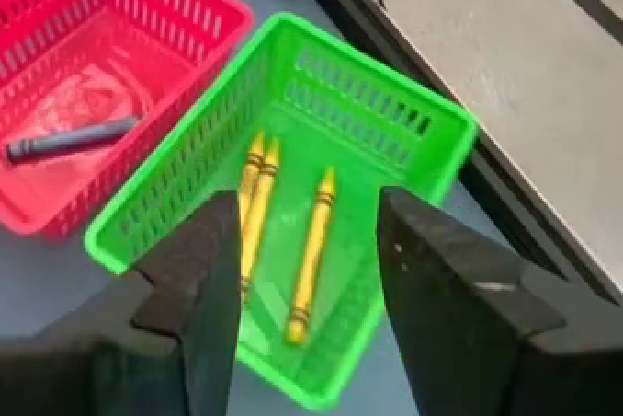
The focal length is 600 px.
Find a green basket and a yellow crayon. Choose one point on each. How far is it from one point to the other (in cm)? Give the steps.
Green basket: pixel (355, 118), depth ≈ 31.5 cm
Yellow crayon: pixel (328, 190), depth ≈ 30.2 cm
Difference in the image plane ≈ 4.0 cm
Depth difference = 31.5 − 30.2 = 1.3 cm
Distance = √(difference in the image plane² + depth difference²) = √(4.0² + 1.3²) = 4.2 cm
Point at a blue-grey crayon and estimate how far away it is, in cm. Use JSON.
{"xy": [57, 144], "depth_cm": 30.4}
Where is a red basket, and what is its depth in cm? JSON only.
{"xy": [94, 37], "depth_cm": 34.8}
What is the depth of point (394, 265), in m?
0.095
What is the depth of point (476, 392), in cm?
6.9
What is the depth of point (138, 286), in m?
0.070
